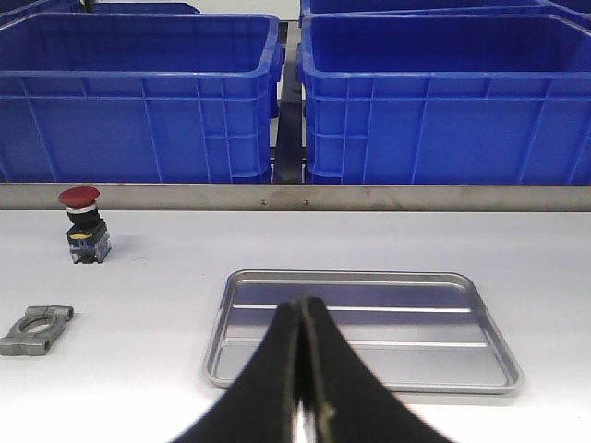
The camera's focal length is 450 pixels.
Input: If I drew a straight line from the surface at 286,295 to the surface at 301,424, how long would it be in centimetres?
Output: Approximately 33.2 cm
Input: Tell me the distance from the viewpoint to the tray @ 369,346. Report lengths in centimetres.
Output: Approximately 37.1 cm
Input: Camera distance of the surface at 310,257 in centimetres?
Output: Approximately 50.0 cm
